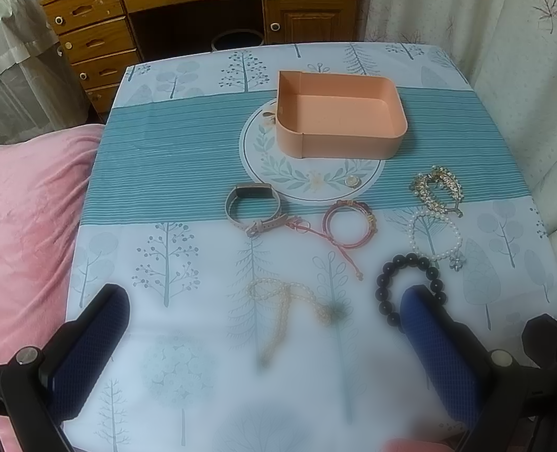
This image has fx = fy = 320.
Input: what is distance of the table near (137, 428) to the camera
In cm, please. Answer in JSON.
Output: {"result_cm": 27.6}
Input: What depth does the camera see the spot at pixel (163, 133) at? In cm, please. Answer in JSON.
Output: {"result_cm": 45.4}
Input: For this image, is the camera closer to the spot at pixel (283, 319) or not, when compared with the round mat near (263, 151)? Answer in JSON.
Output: {"result": true}
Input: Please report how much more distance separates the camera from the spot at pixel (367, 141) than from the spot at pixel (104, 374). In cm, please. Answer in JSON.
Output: {"result_cm": 8.3}
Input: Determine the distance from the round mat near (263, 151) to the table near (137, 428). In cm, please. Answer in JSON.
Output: {"result_cm": 38.4}
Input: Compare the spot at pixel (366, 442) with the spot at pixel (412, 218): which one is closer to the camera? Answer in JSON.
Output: {"result": "spot at pixel (366, 442)"}
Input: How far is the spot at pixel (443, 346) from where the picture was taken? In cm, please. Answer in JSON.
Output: {"result_cm": 8.2}
